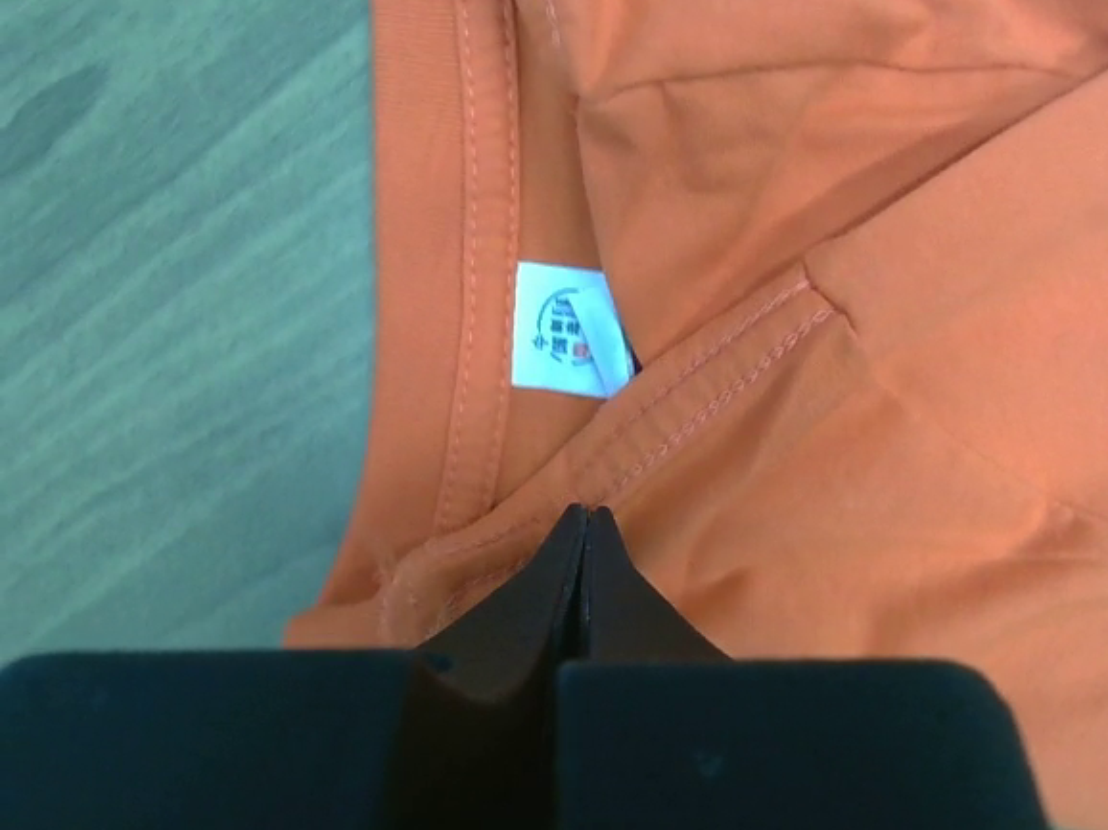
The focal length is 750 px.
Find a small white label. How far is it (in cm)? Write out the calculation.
Position in the image: (568, 344)
Edge pixels: (566, 392), (582, 268)
Size in the image = √((582 - 566)² + (392 - 268)²) = 125 px
Actual size ≈ 2.6 cm
Depth = focal length · actual size / size in the image = 750 · 2.6 / 125 = 15.6 cm
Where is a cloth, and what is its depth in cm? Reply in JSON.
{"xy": [896, 207], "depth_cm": 15.1}
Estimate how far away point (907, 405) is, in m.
0.155
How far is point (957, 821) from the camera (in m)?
0.029
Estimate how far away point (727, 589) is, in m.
0.162
